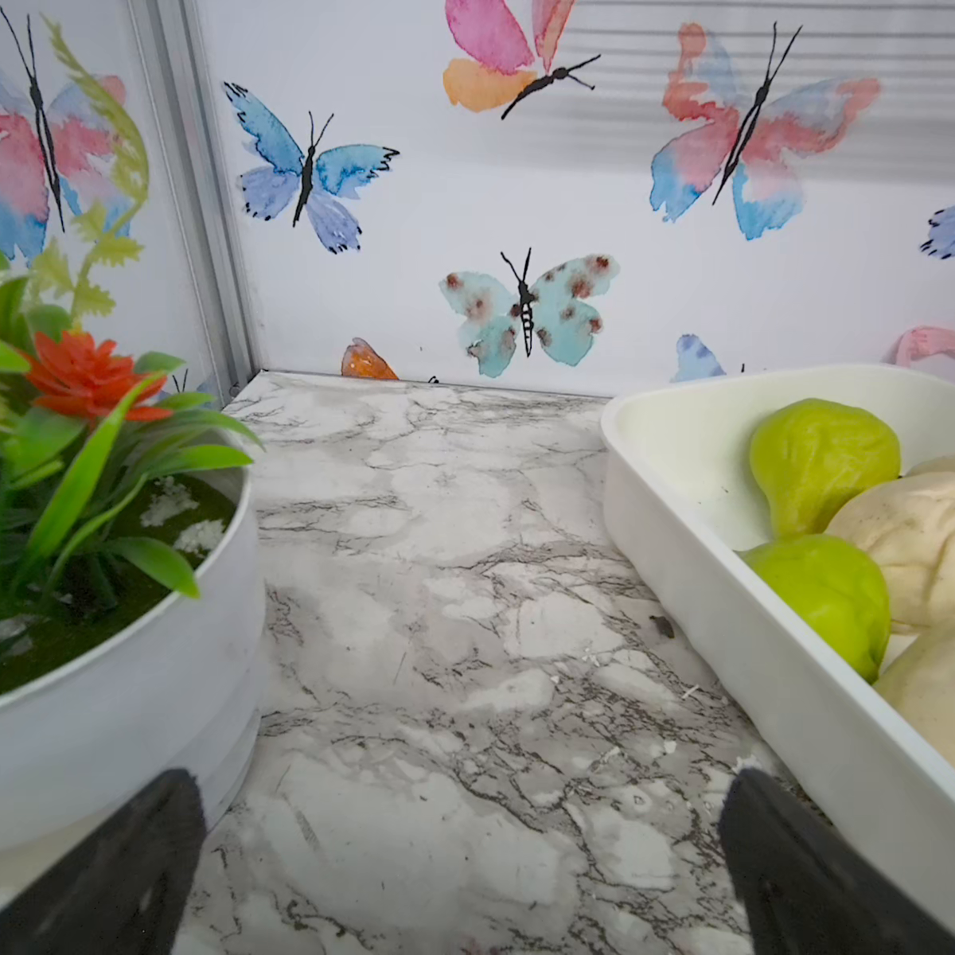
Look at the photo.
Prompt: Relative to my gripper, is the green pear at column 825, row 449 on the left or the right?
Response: Right.

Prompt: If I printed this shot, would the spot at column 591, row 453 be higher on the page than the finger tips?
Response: Yes.

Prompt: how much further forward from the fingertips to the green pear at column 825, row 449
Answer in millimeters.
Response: 201 mm.

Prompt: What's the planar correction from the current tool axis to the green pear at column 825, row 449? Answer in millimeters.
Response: Right by 198 mm, down by 24 mm.

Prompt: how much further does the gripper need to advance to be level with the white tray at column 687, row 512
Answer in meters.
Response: 0.133 m.

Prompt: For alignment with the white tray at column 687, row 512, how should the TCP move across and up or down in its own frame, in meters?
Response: Right by 0.098 m, down by 0.022 m.

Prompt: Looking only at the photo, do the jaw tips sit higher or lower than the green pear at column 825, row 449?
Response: Lower.

